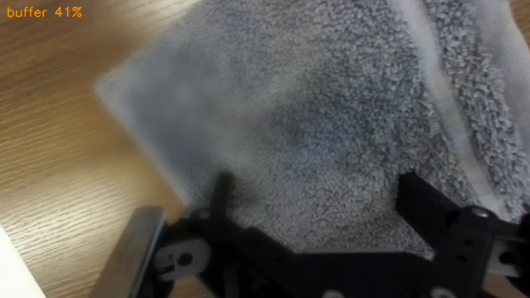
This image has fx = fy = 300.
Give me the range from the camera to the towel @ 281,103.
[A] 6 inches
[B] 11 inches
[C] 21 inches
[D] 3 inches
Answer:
A
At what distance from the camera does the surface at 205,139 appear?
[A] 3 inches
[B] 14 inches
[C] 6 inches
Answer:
C
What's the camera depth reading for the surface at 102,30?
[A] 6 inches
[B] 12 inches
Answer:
A
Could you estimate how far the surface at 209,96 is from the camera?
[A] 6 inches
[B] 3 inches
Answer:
A
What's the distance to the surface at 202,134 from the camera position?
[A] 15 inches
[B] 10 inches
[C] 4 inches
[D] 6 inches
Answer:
D
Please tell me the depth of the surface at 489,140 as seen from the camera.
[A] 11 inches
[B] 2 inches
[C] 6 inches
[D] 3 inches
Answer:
C
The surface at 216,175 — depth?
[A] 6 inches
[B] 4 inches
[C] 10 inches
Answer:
A
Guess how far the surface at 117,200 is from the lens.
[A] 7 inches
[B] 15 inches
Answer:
A
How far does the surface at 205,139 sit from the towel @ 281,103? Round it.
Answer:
2 inches
